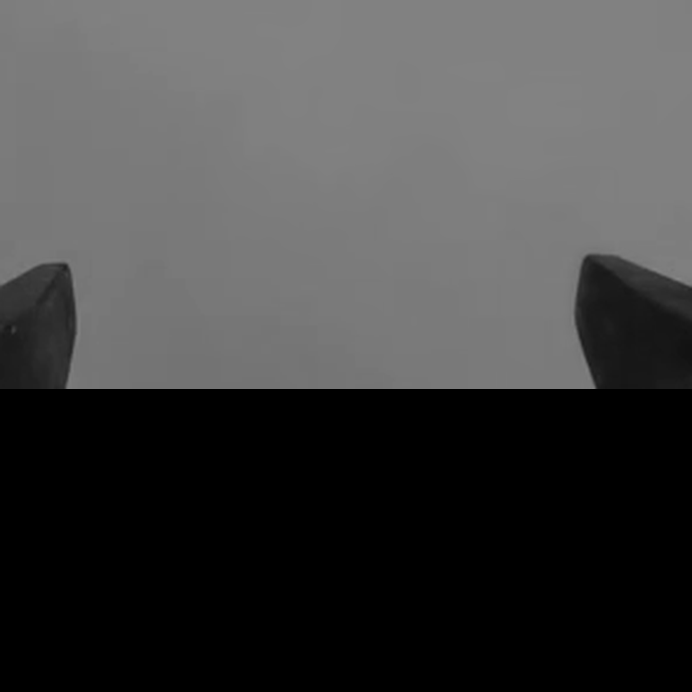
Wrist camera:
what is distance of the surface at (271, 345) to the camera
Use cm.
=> approximately 20.2 centimetres
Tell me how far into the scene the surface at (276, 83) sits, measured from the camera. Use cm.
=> approximately 22.3 centimetres
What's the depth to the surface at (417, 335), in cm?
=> approximately 20.6 centimetres
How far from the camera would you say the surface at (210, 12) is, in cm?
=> approximately 22.8 centimetres
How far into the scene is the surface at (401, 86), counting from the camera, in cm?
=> approximately 22.6 centimetres
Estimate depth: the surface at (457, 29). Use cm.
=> approximately 23.2 centimetres
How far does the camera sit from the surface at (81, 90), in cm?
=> approximately 21.8 centimetres
